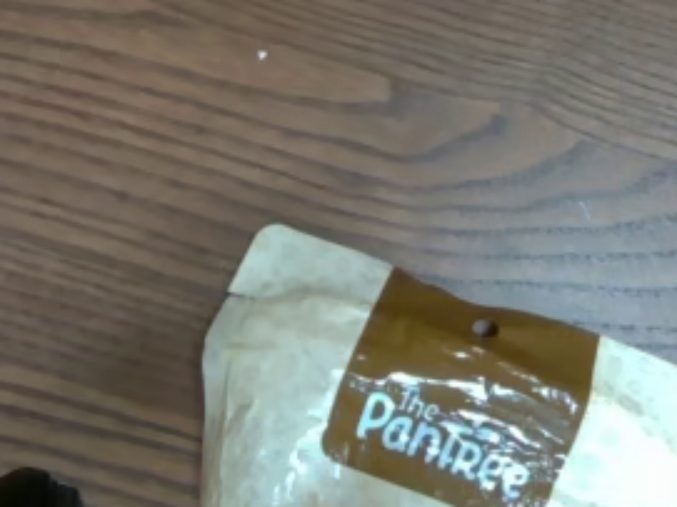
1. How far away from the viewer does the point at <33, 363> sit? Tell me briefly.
26.7 cm, roughly.
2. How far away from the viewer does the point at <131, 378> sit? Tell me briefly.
26.4 cm, roughly.
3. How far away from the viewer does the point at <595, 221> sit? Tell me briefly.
26.2 cm, roughly.
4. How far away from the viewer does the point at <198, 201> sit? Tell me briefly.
27.1 cm, roughly.
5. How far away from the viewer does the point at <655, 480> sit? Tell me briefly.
23.3 cm, roughly.
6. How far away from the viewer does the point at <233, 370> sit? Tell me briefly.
23.9 cm, roughly.
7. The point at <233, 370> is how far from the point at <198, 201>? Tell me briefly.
roughly 6.1 cm
